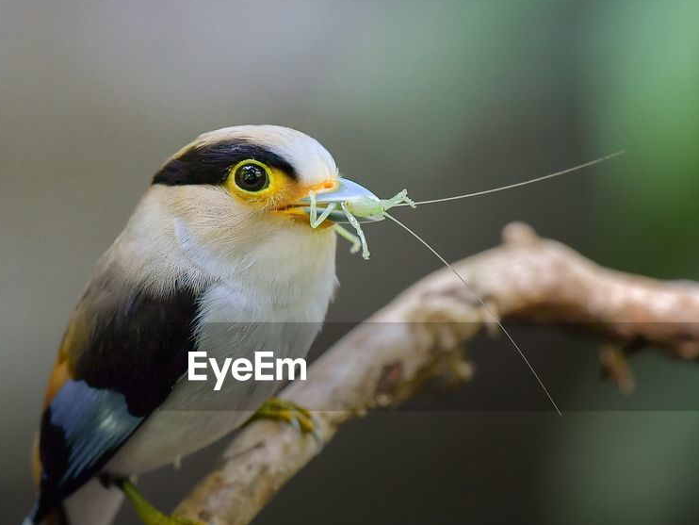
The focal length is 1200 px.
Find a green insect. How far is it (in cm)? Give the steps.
Location: (380, 209)
Opposite edges: (308, 195), (560, 412)
Span in pixels = √((560 − 308)² + (412 − 195)²) = 333 px
True span ≈ 7.6 cm
Depth = focal length × true span / span in pixels = 1200 × 7.6 / 333 = 27.4 cm
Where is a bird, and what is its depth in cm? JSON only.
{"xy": [147, 328], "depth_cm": 28.5}
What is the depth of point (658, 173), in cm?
36.4
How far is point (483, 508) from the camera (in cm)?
38.3
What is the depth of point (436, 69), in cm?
35.5
